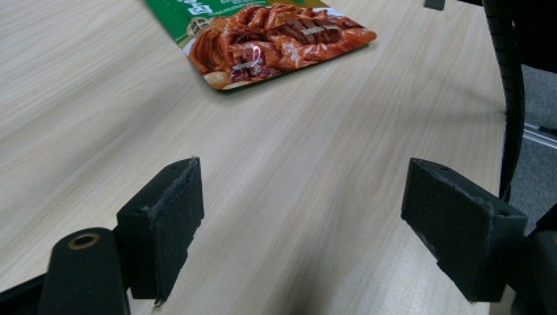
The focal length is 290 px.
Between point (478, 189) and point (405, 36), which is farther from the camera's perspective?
point (405, 36)

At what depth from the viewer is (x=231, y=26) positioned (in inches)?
9.96

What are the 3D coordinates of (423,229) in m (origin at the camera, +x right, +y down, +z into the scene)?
(0.045, 0.022, 0.088)

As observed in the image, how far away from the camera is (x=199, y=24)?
0.831 feet

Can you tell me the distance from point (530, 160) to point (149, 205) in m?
1.317

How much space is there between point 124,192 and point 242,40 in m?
0.152

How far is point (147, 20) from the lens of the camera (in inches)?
10.77

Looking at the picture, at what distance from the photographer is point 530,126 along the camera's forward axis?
3.580 ft

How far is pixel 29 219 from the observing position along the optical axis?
5.97 inches

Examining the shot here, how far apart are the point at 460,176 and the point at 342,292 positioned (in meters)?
0.084

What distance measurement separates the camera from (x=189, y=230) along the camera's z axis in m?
0.087

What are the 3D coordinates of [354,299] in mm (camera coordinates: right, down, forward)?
(36, 68, 135)

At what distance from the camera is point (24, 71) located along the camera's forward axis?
0.223 metres

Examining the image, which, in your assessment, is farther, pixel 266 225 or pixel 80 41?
pixel 80 41

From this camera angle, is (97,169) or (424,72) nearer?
(97,169)

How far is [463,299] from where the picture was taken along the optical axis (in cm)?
13.7

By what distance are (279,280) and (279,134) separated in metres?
0.094

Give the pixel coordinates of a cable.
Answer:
(512, 99)
